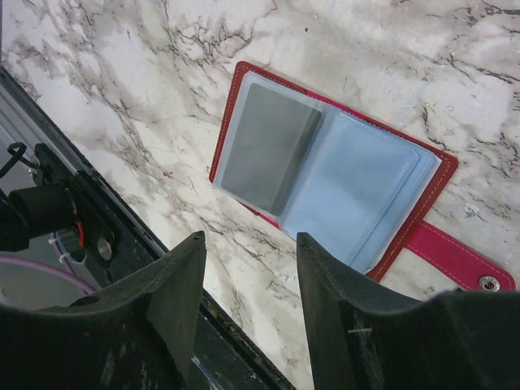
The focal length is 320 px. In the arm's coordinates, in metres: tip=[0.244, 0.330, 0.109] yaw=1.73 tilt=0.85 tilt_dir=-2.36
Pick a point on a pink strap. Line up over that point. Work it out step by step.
Pink strap: at (470, 270)
Where the gripper would land: (322, 203)
Gap right in the image ≈ 0.088 m
Gap up in the image ≈ -0.030 m
Image right, in the arm's axes = (cos(yaw), sin(yaw)) = (cos(1.73), sin(1.73)) = (-0.159, 0.987)
Image up, in the arm's axes = (-sin(yaw), cos(yaw)) = (-0.987, -0.159)
Move = gap right × image right + gap up × image up = 0.088 × (-0.159, 0.987) + (-0.030) × (-0.987, -0.159) = (0.016, 0.092) m
New position = tip + move = (0.244, 0.330) + (0.016, 0.092) = (0.260, 0.422) m
Length of the move = √(0.016² + 0.092²) = 0.093 m
Lined up before the move (within 0.02 m)? 0.093 ≥ 0.02, so no
